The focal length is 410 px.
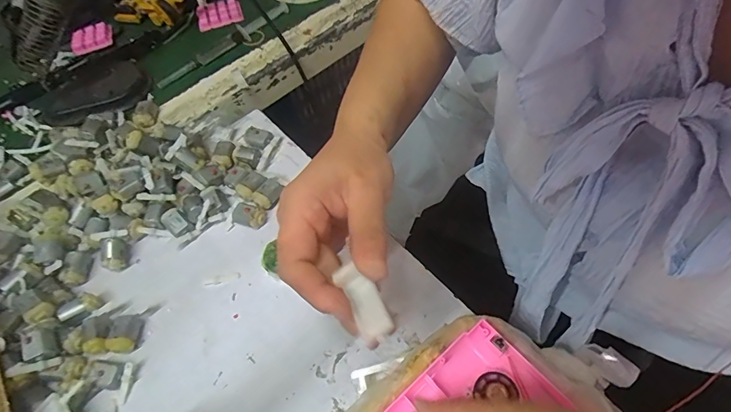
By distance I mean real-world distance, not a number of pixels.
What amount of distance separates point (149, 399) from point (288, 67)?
37.0cm

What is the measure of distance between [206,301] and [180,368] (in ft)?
0.178

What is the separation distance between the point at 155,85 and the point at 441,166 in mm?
497

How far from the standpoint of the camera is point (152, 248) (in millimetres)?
388

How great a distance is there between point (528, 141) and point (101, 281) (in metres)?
0.379

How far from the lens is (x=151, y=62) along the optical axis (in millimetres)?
519

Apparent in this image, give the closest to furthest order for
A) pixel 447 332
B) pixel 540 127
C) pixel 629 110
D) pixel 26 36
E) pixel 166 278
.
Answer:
pixel 629 110 → pixel 540 127 → pixel 447 332 → pixel 166 278 → pixel 26 36

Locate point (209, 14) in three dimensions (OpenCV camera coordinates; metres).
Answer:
(-0.211, -0.259, 0.564)

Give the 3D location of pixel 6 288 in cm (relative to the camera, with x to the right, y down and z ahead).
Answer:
(-28.9, 6.6, 34.2)

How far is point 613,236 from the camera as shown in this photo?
0.240m

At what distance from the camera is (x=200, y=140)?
431 millimetres

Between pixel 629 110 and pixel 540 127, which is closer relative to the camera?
pixel 629 110

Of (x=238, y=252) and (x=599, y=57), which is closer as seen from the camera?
(x=599, y=57)

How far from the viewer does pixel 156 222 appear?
388 millimetres

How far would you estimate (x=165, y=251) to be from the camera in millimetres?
383

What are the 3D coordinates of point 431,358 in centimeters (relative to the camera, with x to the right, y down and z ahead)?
(4.4, 10.1, 26.9)

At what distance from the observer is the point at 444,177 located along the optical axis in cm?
79.7

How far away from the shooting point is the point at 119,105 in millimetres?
481

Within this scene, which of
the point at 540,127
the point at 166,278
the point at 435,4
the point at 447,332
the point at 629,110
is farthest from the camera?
the point at 166,278

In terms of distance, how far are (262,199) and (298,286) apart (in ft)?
0.589

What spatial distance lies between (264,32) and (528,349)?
1.584ft

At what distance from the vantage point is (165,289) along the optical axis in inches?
14.30
